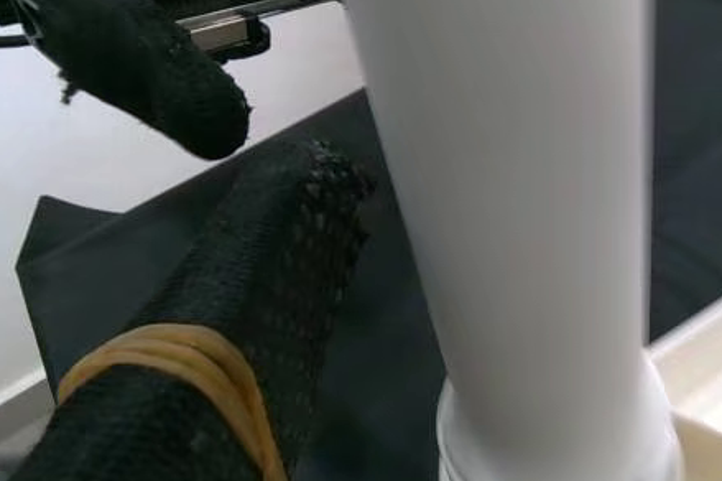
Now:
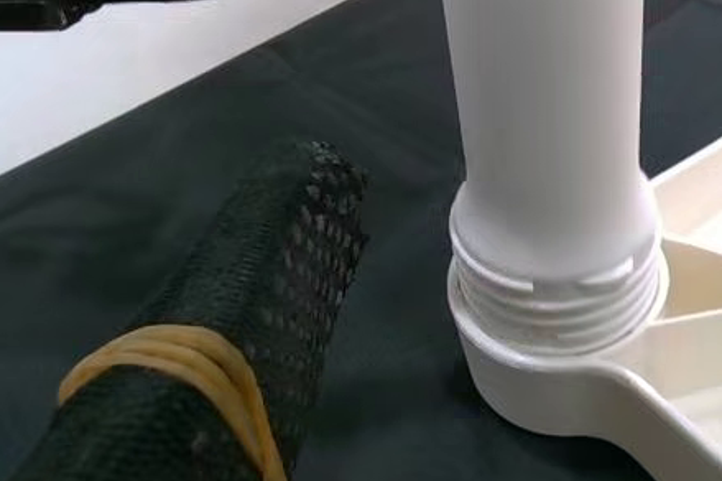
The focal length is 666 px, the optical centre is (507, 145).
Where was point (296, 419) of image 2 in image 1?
on the gripper
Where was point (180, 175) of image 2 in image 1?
hidden
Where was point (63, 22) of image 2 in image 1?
moved
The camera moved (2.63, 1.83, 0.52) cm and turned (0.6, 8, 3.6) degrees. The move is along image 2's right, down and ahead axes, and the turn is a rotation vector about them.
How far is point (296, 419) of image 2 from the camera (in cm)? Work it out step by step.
In image 1: it moves with the camera, so can't triangulate
Depth: about 6.7 cm
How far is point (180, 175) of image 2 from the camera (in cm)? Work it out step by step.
In image 1: hidden, so can't triangulate
Depth: about 27.2 cm
